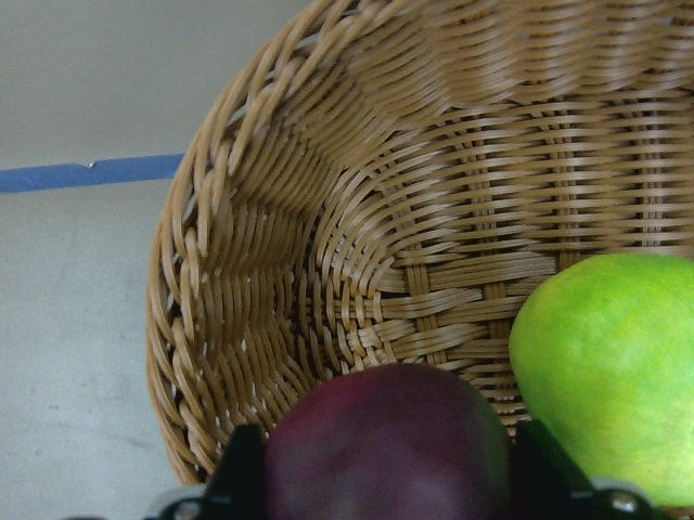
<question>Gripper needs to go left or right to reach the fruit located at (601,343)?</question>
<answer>right</answer>
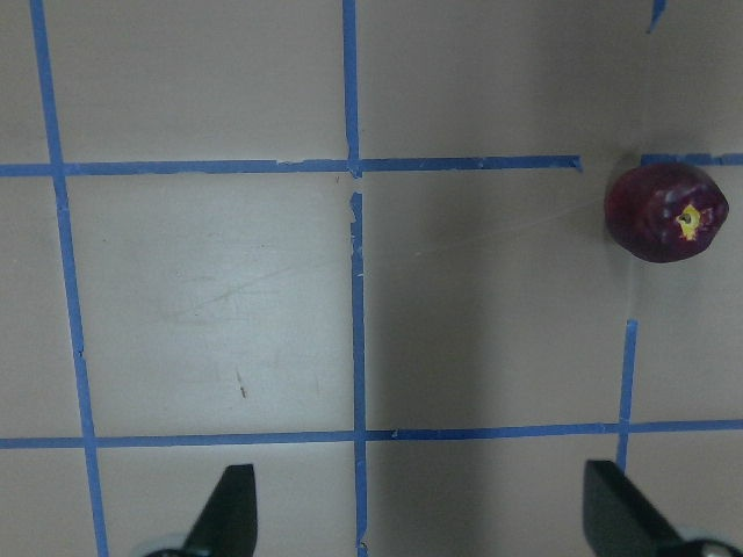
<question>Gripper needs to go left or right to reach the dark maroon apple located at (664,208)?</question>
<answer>right</answer>
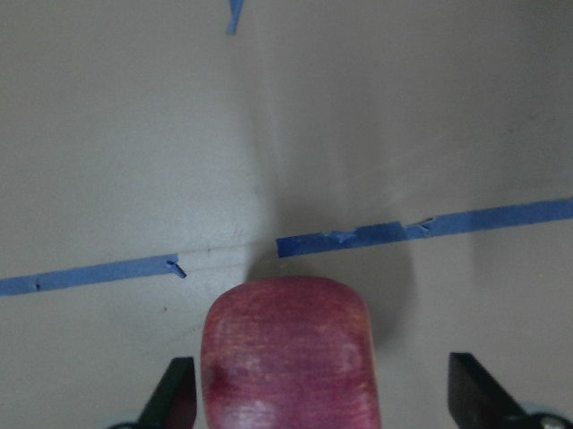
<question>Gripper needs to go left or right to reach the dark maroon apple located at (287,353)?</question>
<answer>left</answer>
